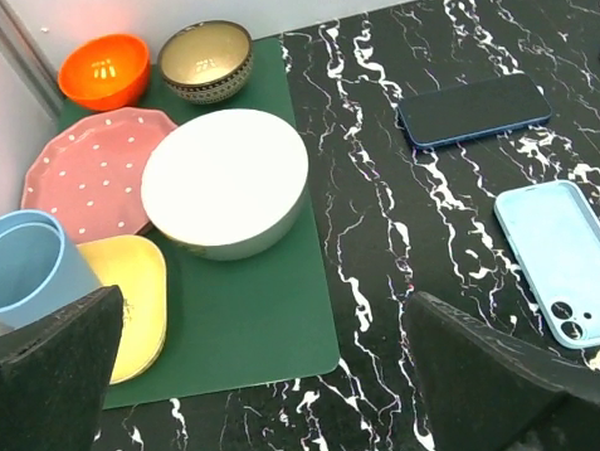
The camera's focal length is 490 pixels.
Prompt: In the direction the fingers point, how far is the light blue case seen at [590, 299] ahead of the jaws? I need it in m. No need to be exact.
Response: The light blue case seen at [590, 299]: 0.14 meters.

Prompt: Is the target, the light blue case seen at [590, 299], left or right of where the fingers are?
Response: Looks like right.

